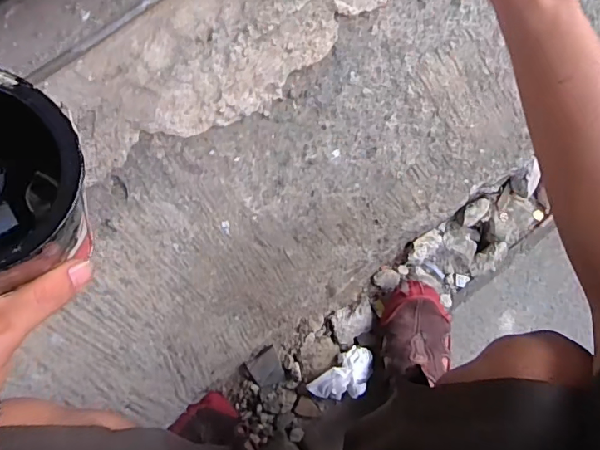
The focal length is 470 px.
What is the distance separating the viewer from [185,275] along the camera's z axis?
0.498 m

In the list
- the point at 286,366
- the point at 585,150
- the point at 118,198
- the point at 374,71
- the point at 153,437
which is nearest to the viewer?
the point at 585,150

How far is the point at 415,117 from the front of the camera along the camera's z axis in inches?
21.29

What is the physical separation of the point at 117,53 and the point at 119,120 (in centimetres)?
5.7

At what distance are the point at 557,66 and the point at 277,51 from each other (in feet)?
0.846

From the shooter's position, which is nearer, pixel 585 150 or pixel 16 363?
pixel 585 150

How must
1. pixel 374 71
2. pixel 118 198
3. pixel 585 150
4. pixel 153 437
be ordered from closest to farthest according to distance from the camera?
pixel 585 150 < pixel 153 437 < pixel 118 198 < pixel 374 71

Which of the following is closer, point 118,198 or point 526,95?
point 526,95

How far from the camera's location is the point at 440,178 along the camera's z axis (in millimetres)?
579

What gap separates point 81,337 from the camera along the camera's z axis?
1.611 feet

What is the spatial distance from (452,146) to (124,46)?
0.376 metres

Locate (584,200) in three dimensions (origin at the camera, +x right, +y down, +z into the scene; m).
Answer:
(0.188, -0.016, 0.312)

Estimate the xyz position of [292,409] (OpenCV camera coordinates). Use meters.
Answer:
(-0.011, 0.266, 0.680)

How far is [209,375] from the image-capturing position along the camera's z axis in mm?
559

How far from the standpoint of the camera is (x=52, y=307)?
0.241 metres

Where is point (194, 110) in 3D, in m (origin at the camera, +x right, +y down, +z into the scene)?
(-0.098, -0.108, 0.443)

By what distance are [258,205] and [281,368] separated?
271 millimetres

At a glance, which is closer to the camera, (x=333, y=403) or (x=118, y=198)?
(x=118, y=198)

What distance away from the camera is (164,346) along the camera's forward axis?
1.729ft

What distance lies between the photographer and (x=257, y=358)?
25.67 inches

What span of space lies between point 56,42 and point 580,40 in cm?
40.1

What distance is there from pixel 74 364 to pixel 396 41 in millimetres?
483

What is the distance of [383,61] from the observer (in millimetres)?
505
